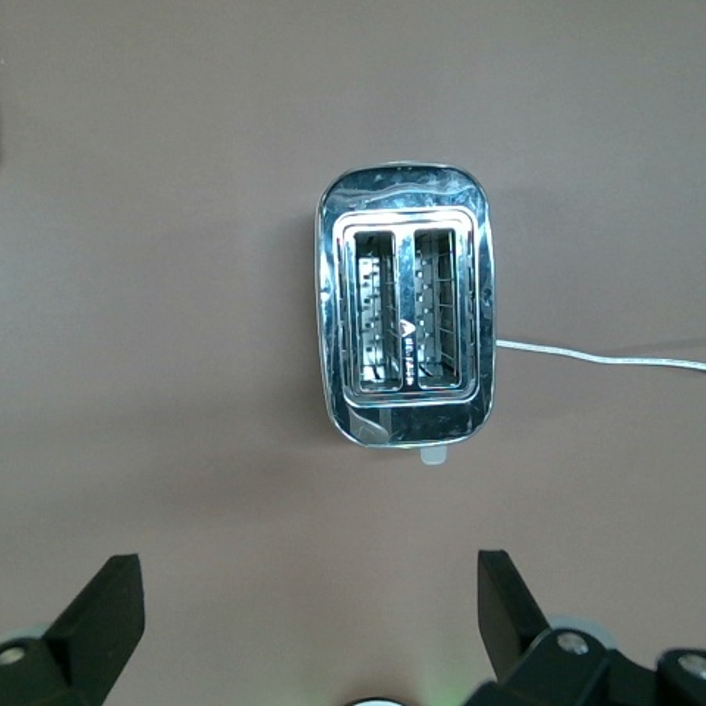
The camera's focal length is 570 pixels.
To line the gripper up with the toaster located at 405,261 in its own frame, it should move 2.5 in to the right and 4.0 in up.
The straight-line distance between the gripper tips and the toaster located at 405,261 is 14.4 in.
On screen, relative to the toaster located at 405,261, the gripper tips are lower.
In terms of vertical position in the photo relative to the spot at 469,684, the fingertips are further up.
